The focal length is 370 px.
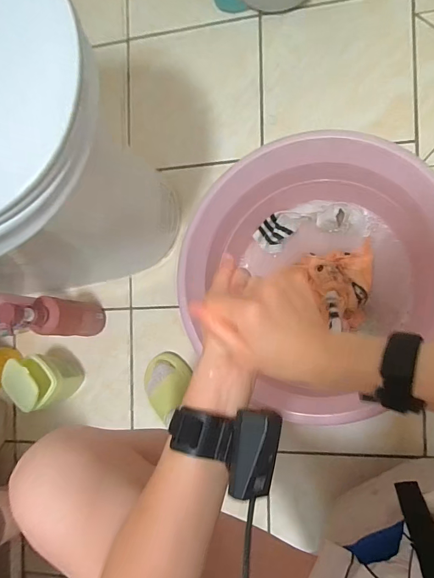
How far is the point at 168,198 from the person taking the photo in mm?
829

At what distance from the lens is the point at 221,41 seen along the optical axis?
91.6 cm

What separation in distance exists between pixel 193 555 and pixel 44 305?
0.596 m

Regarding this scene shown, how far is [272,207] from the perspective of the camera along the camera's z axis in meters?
0.759

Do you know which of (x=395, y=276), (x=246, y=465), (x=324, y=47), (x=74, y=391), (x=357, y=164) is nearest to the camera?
(x=246, y=465)

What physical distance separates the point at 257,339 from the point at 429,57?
0.782 metres

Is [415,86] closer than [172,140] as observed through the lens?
Yes

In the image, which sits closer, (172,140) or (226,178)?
(226,178)

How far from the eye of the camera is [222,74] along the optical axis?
2.951 feet

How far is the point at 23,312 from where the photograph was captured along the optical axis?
2.397ft

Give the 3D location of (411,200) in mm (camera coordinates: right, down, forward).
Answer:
(320, -142, 591)

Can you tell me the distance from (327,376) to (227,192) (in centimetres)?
44.9

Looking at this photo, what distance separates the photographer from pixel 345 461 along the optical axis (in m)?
0.708

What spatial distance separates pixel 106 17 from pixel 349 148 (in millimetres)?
707

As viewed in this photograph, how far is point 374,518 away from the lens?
0.465 meters

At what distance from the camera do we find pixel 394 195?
610 millimetres

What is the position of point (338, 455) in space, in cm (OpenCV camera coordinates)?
(25.6, 35.1, 71.4)

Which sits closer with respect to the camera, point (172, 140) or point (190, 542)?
point (190, 542)

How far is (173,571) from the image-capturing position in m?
0.260

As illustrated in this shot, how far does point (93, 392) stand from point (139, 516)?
66.0cm

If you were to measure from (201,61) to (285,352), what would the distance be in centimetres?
85.4

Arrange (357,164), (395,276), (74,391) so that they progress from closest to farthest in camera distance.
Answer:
(357,164), (395,276), (74,391)

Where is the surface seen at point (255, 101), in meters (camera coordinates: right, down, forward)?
(0.092, -0.395, 0.848)
